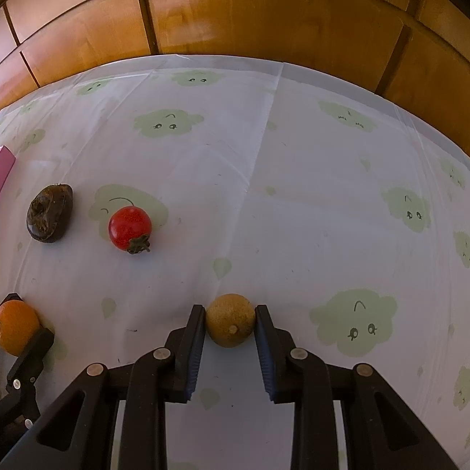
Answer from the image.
Does the small tan round fruit at (229,313) measure over 4 centimetres across?
(A) No
(B) Yes
A
Going by the photo, to move the red tomato at (129,224) to where the small tan round fruit at (229,313) is, would you go right or left?
(A) right
(B) left
A
Along the horizontal axis of the image, is the red tomato at (129,224) left or right of the dark brown fruit at (48,214)?
(A) right
(B) left
A
Where is the small tan round fruit at (229,313) vertically in the frame compared to the red tomato at (129,224), up or down?
(A) up
(B) down
B
The dark brown fruit at (48,214) doesn't move. Which direction in the frame, up or down, does the small tan round fruit at (229,313) have to travel to reach it?
(A) down
(B) up
B
